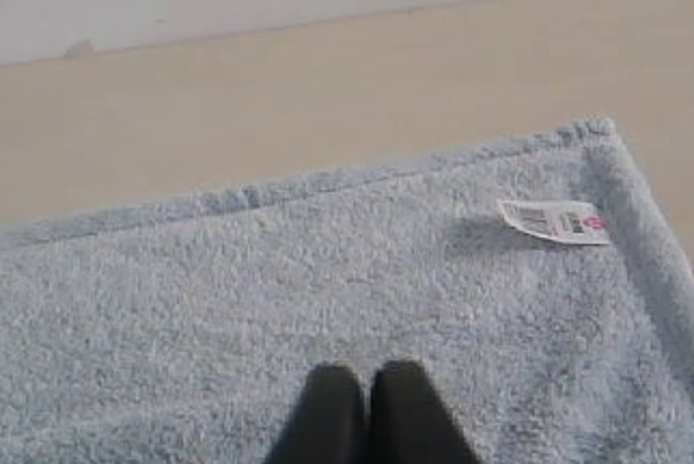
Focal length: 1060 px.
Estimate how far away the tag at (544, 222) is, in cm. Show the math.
Physical size ~ 4.3 cm
Edge pixels: (502, 221), (601, 224)
Apparent size = sqrt((601 - 502)**2 + (224 - 221)**2) = 99 px
Depth = focal length * physical size / apparent size = 1060 * 4.3 / 99 = 46.0 cm
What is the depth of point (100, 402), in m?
0.404
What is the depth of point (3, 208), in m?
0.545
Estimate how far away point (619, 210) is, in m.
0.465
